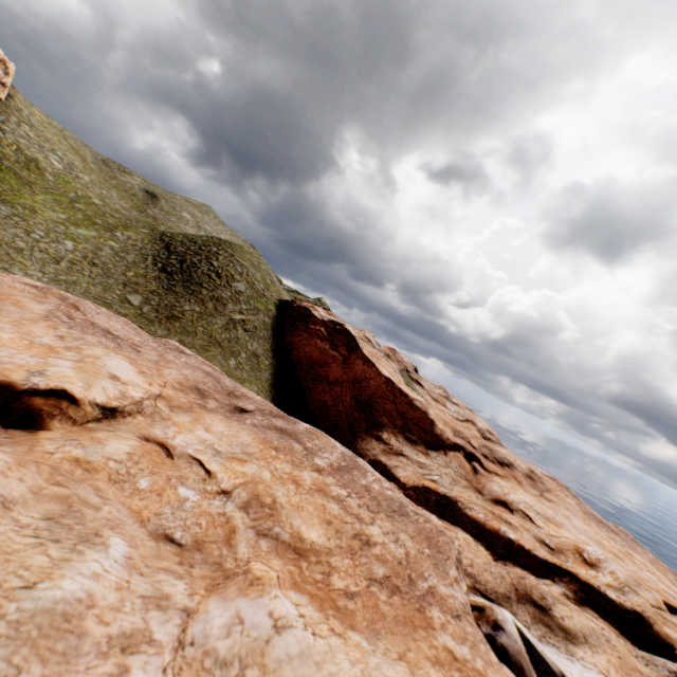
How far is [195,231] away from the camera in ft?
202

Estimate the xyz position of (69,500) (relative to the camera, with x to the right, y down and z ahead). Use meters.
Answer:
(-8.63, 5.21, 10.85)

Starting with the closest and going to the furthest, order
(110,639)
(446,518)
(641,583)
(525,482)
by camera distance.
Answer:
(110,639), (446,518), (641,583), (525,482)

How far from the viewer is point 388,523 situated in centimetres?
1625

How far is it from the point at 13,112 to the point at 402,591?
6469cm

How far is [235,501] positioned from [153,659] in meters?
6.23

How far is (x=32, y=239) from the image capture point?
87.9ft

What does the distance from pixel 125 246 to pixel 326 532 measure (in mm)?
34046

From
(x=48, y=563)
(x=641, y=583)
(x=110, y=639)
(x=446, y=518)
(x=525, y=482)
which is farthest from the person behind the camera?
(x=525, y=482)

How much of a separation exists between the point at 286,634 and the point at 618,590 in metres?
24.8

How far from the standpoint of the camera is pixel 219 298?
34.2 meters

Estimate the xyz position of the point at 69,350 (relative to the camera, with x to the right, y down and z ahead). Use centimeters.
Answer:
(-1386, 63, 1742)

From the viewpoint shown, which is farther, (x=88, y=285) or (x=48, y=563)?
(x=88, y=285)

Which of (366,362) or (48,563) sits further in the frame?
(366,362)

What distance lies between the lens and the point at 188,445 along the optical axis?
16547 millimetres

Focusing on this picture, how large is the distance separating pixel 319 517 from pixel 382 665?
5644mm

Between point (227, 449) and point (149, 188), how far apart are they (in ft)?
226

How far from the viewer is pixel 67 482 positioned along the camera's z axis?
11344 mm

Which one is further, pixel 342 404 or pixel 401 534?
pixel 342 404

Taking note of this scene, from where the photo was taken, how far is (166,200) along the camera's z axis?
64938mm

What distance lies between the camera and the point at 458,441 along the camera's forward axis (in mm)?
35594

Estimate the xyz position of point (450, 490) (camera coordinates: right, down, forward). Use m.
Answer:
(9.15, 12.45, 27.77)

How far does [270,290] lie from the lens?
41375mm
